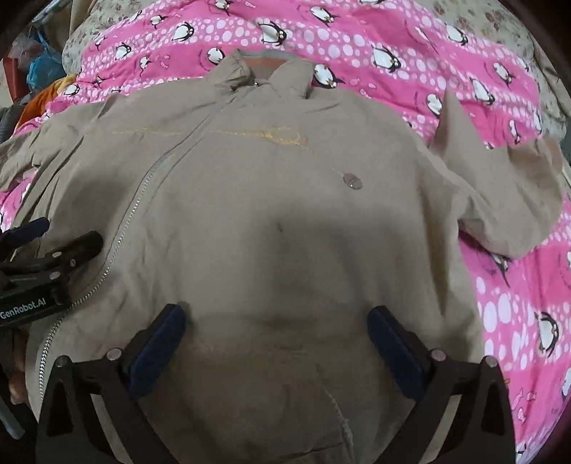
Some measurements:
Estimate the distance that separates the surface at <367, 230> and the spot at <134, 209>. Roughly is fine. 15 cm
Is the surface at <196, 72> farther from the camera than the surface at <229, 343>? yes
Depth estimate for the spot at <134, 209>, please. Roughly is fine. 13 cm
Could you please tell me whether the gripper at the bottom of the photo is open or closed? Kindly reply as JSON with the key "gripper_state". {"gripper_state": "open"}
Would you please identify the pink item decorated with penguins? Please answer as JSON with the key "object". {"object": "patterned cloth or blanket"}
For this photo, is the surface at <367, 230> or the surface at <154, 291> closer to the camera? the surface at <154, 291>
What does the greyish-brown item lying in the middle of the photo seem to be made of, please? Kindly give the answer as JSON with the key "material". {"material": "fabric"}
